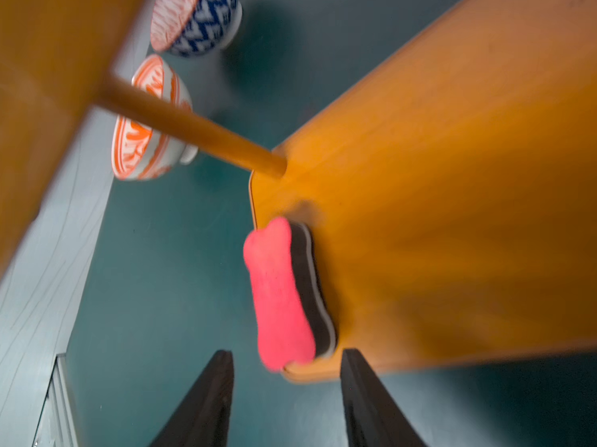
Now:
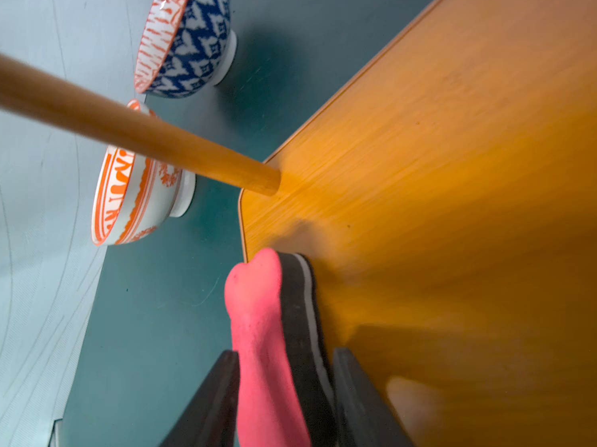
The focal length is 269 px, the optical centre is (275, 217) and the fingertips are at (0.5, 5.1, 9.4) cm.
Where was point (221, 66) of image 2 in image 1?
[229, 31]
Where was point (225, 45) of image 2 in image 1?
[234, 13]
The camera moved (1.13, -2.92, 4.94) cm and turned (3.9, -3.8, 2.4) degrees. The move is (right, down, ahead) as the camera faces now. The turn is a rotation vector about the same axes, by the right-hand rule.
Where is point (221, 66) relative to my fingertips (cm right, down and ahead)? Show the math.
Match in image 1: (229, 31)
Lens distortion: small
With the camera's turn undone = (229, 31) rotated by (-3.9, 3.8, -2.4) degrees = (242, 60)
Disparity in x = 242 - 221 = 21 px
Pixels from centre = 242 - 275 = -33 px
Depth = (focal length * move right - pixels from centre * move ahead) / disparity = (269 * 1.13 - (-33) * 4.94) / 21 = (303.97 - (-163.02)) / 21 = 466.99 / 21 = 22.2 cm
Right of the camera ~ -4.5 cm
Down from the camera ~ -11.6 cm
From the fingertips = (right, down, depth) - fingertips = (-4.5, -11.6, 22.2) - (0.5, 5.1, 9.4) = (-5.0, -16.7, 12.8) cm
If I closed now, would that point be between the fingertips? no
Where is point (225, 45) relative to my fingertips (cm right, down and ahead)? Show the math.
Match in image 1: (234, 13)
Lens distortion: small
With the camera's turn undone = (234, 13) rotated by (-3.9, 3.8, -2.4) degrees = (246, 43)
Disparity in x = 246 - 225 = 21 px
Pixels from centre = 246 - 275 = -29 px
Depth = (focal length * move right - pixels from centre * move ahead) / disparity = (269 * 1.13 - (-29) * 4.94) / 21 = (303.97 - (-143.26)) / 21 = 447.23 / 21 = 21.3 cm
Right of the camera ~ -4.0 cm
Down from the camera ~ -12.7 cm
From the fingertips = (right, down, depth) - fingertips = (-4.0, -12.7, 21.3) - (0.5, 5.1, 9.4) = (-4.5, -17.8, 11.9) cm
If I closed now, would that point be between the fingertips? no
